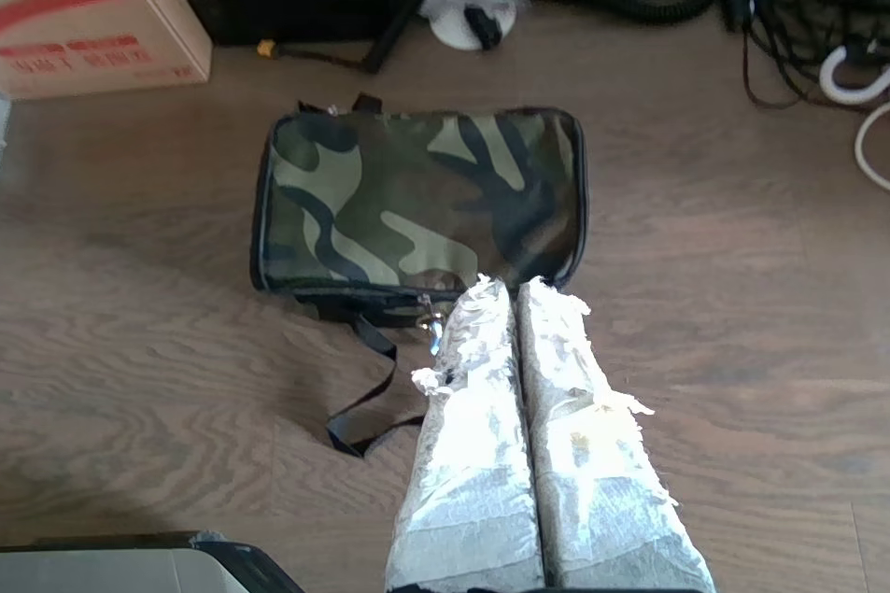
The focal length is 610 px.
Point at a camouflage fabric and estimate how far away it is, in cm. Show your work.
Location: (415, 202)
Opposite edges: (261, 204), (581, 200)
Apparent size = sqrt((581 - 261)**2 + (204 - 200)**2) = 320 px
True size ~ 30.4 cm
Distance from the camera = focal length * true size / apparent size = 610 * 30.4 / 320 = 58.0 cm
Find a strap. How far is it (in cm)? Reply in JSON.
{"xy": [369, 334], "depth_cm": 59.3}
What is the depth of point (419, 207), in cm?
57.2
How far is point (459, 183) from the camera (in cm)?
57.7
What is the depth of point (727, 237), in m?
0.705
